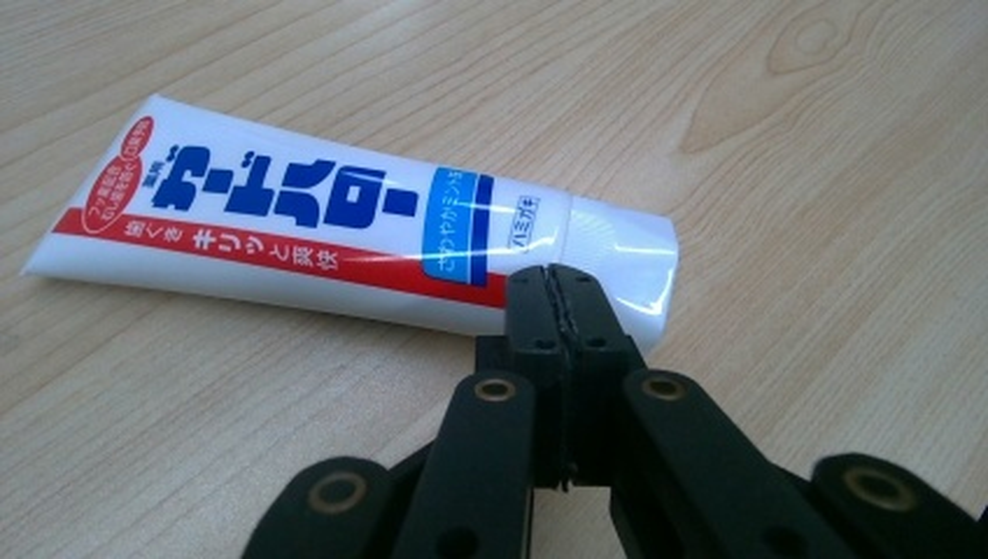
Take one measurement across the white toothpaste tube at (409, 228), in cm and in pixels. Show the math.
True size ≈ 14.3 cm
Opposite edges: (85, 183), (673, 265)
Apparent size = √((673 − 85)² + (265 − 183)²) = 594 px
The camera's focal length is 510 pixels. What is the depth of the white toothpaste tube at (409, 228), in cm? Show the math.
Distance from the camera = focal length × true size ÷ apparent size = 510 × 14.3 ÷ 594 = 12.3 cm
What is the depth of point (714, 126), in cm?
17.6
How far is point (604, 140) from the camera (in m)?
0.17
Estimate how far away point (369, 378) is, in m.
0.13
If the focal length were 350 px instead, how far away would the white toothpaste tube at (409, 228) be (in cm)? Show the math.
Distance from the camera = focal length × true size ÷ apparent size = 350 × 14.3 ÷ 594 = 8.4 cm
